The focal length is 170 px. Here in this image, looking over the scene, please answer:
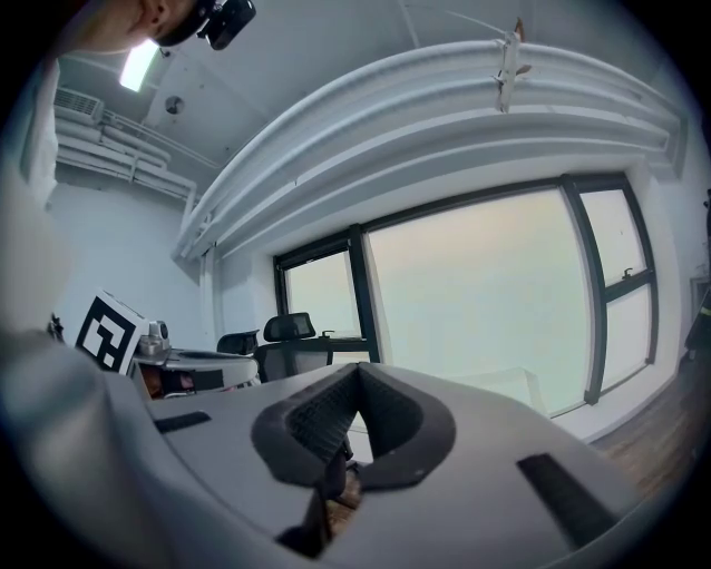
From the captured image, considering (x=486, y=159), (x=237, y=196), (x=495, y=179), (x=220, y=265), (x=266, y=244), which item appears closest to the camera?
(x=486, y=159)

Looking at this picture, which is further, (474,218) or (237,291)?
(237,291)

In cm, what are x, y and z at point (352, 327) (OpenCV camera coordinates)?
(-2.3, 35.0, 132.5)

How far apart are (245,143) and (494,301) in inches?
122.05

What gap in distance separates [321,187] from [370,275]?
29.65 inches

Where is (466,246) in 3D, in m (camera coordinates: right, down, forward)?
(0.756, -0.255, 1.006)

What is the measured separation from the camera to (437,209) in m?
1.07

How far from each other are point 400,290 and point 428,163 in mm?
852

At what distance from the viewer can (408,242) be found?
118.3cm

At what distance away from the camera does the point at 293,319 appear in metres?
1.10

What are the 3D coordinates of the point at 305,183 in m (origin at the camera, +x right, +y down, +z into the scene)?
(-0.352, -0.716, 1.051)

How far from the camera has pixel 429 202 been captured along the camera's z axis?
106.7 centimetres

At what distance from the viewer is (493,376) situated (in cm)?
87.4

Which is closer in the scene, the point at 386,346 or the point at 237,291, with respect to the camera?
the point at 386,346

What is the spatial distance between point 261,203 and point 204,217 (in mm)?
527

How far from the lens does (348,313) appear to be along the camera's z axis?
4.419ft

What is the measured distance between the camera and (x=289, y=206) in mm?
1255

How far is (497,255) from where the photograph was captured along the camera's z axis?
91.1cm

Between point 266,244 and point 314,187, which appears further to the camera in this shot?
point 266,244

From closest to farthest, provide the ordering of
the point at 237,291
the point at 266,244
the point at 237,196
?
the point at 237,196
the point at 266,244
the point at 237,291

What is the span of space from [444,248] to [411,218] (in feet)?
1.07

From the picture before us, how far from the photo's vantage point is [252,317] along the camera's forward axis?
4.612 feet

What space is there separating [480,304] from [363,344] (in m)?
0.87
